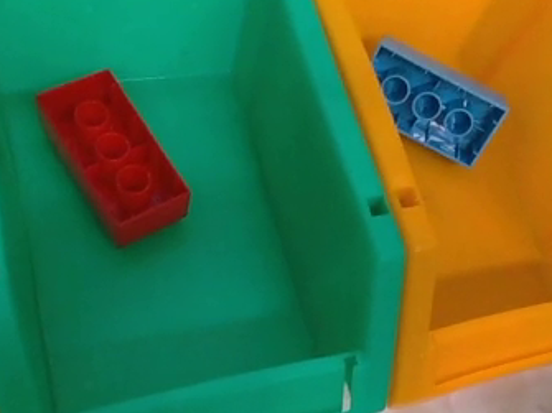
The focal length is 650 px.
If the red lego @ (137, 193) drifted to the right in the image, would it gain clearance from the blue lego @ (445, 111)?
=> No.
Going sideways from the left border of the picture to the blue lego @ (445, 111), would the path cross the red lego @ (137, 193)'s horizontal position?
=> Yes.
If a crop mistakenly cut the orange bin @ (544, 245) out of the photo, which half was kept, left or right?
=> Left.
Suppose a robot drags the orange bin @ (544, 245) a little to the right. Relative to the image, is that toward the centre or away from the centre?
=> Away from the centre.
